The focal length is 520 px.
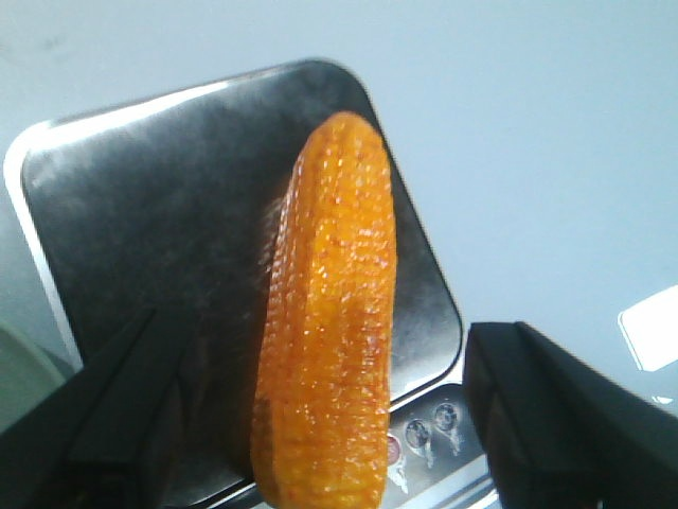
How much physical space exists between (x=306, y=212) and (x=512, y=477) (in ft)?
0.353

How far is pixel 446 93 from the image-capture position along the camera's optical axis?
0.289 metres

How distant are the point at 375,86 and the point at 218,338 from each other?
15.9 cm

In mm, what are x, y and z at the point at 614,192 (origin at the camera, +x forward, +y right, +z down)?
(307, 161, -23)

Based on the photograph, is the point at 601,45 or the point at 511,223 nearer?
the point at 511,223

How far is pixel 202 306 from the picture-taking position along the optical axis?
0.189 meters

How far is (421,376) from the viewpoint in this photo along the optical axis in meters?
0.208

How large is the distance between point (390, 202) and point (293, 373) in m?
0.069

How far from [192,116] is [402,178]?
0.091 meters

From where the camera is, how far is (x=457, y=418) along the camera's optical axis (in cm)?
22.1

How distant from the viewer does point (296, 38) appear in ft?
0.883

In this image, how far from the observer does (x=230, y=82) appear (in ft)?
0.696

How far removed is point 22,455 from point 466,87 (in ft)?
0.905

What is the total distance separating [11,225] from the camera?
0.694 feet

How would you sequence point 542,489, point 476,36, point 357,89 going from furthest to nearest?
point 476,36
point 357,89
point 542,489

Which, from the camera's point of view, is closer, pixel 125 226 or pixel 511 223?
pixel 125 226

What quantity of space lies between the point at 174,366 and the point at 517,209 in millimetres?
234

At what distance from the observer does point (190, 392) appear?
3.88 inches

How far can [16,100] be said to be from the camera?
0.731ft

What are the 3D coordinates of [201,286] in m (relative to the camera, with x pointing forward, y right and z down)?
(0.190, -0.051, 0.020)

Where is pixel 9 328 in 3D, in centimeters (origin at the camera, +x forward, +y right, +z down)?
(17.8, -11.2, 3.3)

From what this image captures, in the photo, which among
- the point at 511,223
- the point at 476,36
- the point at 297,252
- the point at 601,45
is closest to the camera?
the point at 297,252

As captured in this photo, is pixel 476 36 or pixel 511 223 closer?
pixel 511 223
